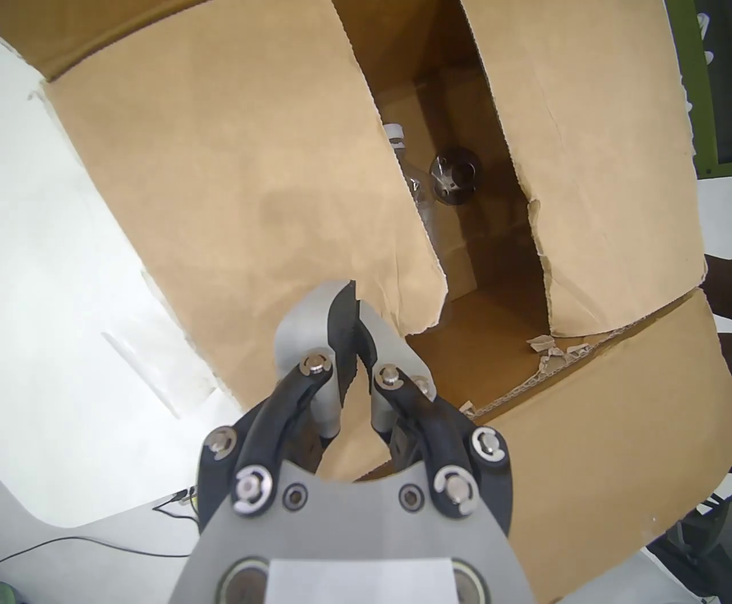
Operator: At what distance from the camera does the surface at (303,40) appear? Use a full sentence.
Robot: Seen from the camera, the surface at (303,40) lies at a depth of 10.4 centimetres.
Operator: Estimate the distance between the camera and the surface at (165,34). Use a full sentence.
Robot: Looking through the camera, the surface at (165,34) is about 9.5 centimetres away.
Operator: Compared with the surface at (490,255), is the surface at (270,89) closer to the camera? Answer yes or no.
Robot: Yes.
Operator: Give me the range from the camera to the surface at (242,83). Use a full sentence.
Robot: The surface at (242,83) has a depth from the camera of 10.4 centimetres.
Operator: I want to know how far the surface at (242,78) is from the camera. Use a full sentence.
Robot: The distance between the lens and the surface at (242,78) is 10.4 centimetres.
